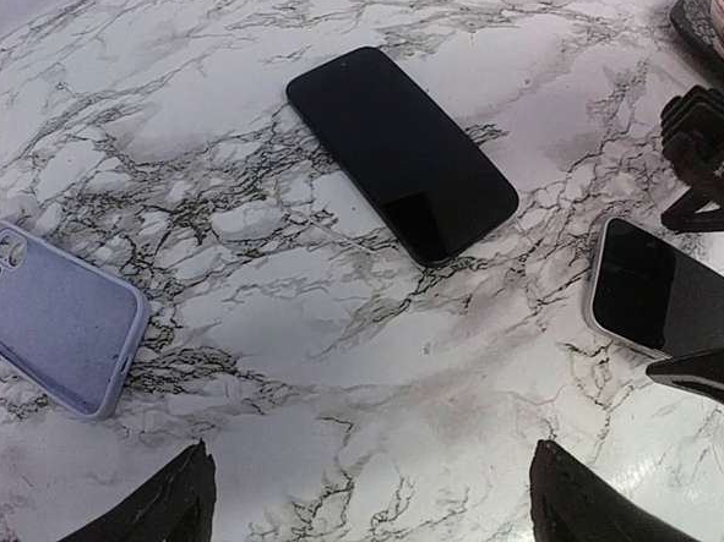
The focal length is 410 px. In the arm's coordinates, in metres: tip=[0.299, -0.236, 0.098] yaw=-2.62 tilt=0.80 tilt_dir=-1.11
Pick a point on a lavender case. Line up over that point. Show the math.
Lavender case: pixel (50, 315)
Going straight down, the gripper lands at: (361, 442)
Error right in the picture ≈ -0.179 m
Error up in the picture ≈ 0.054 m
Picture right, in the arm's axes = (cos(yaw), sin(yaw)) = (cos(-2.62), sin(-2.62)) = (-0.867, -0.498)
Picture up, in the arm's axes = (-sin(yaw), cos(yaw)) = (0.498, -0.867)
Move = error right * picture right + error up * picture up = -0.179 * (-0.867, -0.498) + 0.054 * (0.498, -0.867) = (0.182, 0.042) m
New position = tip + move = (0.299, -0.236) + (0.182, 0.042) = (0.481, -0.194) m
Length of the move = sqrt(0.182^2 + 0.042^2) = 0.187 m
Already lined up (within 0.02 m)? 0.187 >= 0.02, so no
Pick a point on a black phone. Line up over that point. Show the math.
Black phone: pixel (415, 165)
Going straight down, the gripper lands at: (361, 442)
Error right in the picture ≈ 0.031 m
Error up in the picture ≈ 0.142 m
Picture right, in the arm's axes = (cos(yaw), sin(yaw)) = (cos(-2.62), sin(-2.62)) = (-0.867, -0.498)
Picture up, in the arm's axes = (-sin(yaw), cos(yaw)) = (0.498, -0.867)
Move = error right * picture right + error up * picture up = 0.031 * (-0.867, -0.498) + 0.142 * (0.498, -0.867) = (0.044, -0.139) m
New position = tip + move = (0.299, -0.236) + (0.044, -0.139) = (0.343, -0.375) m
Length of the move = sqrt(0.044^2 + (-0.139)^2) = 0.146 m
Already lined up (within 0.02 m)? 0.146 >= 0.02, so no
